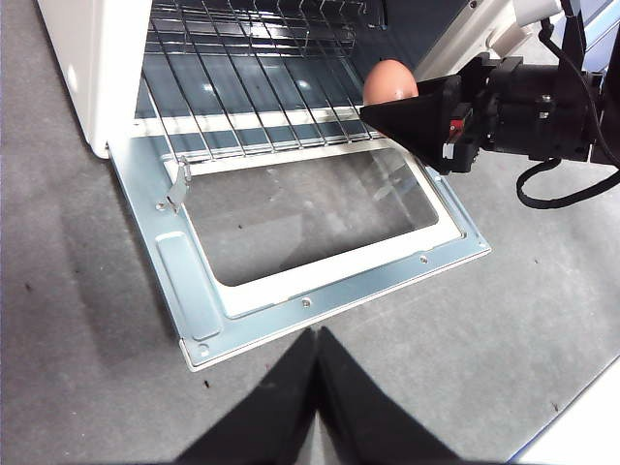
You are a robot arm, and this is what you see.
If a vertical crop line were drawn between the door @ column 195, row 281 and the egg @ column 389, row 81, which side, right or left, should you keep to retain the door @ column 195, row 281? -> left
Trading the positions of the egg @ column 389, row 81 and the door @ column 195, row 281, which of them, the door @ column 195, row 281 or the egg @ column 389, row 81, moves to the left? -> the egg
